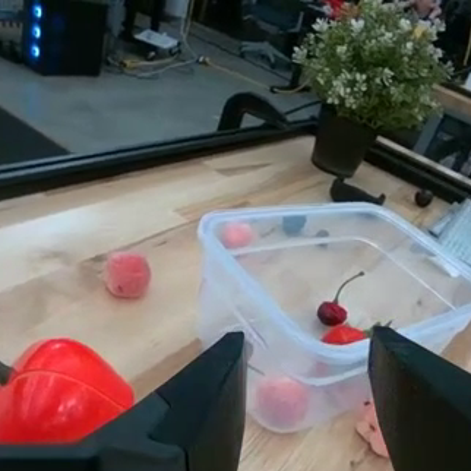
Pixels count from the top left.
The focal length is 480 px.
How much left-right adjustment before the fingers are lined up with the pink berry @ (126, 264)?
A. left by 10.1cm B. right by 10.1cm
A.
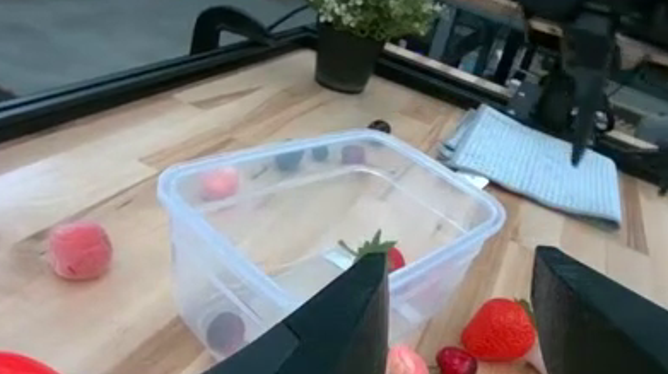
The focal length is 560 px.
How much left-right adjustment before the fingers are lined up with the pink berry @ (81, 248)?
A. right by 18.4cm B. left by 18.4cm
B.
